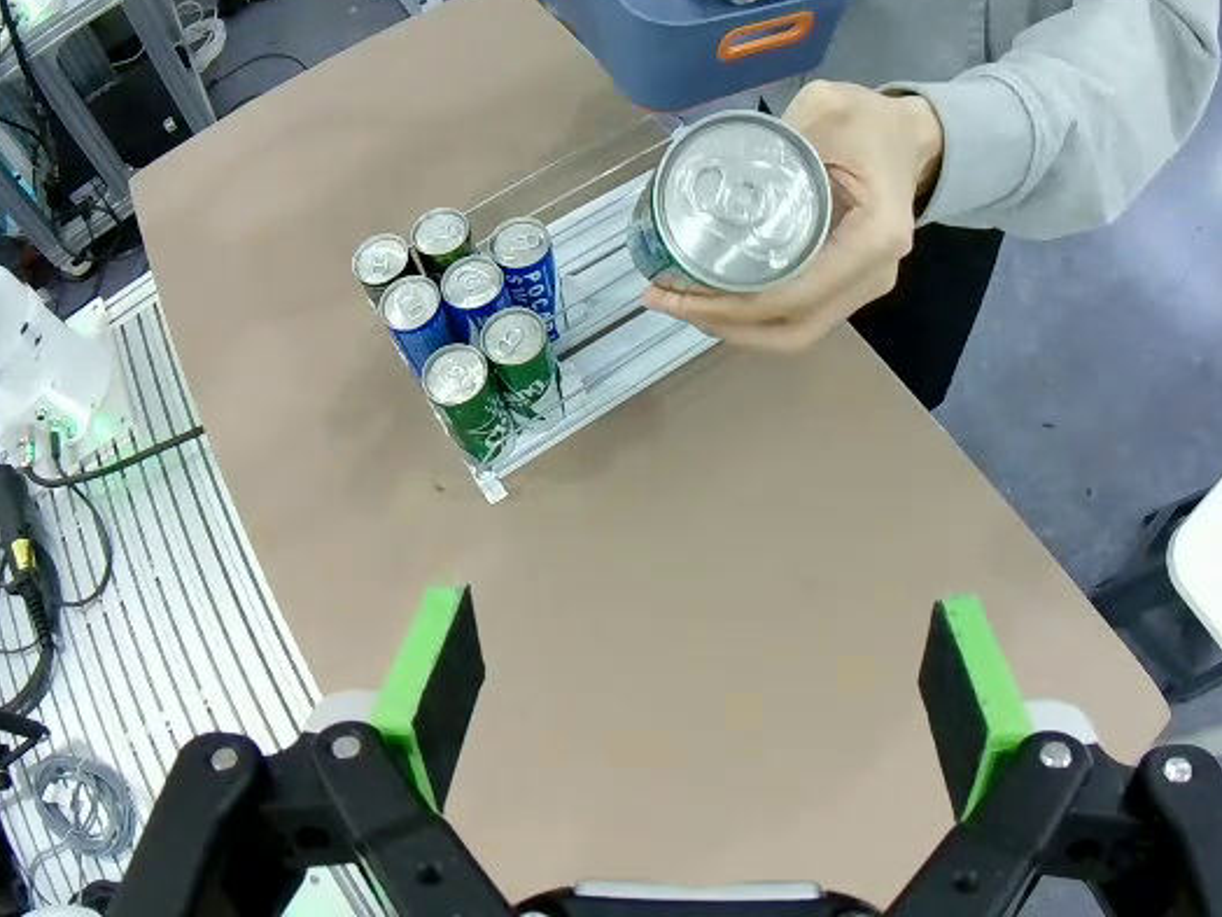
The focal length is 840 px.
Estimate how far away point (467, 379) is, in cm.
62.2
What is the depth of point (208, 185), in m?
0.903
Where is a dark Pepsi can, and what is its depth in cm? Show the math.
Pixel: (472, 288)
Edge pixels: (444, 306), (505, 292)
Span in the image = sqrt((505 - 444)**2 + (306 - 292)**2) = 63 px
Actual span ~ 5.1 cm
Distance = focal length * actual span / span in the image = 840 * 5.1 / 63 = 68.0 cm
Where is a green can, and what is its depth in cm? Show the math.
Pixel: (467, 402)
Edge pixels: (442, 417), (497, 391)
Span in the image = sqrt((497 - 442)**2 + (417 - 391)**2) = 61 px
Actual span ~ 4.7 cm
Distance = focal length * actual span / span in the image = 840 * 4.7 / 61 = 64.7 cm
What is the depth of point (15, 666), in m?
0.749
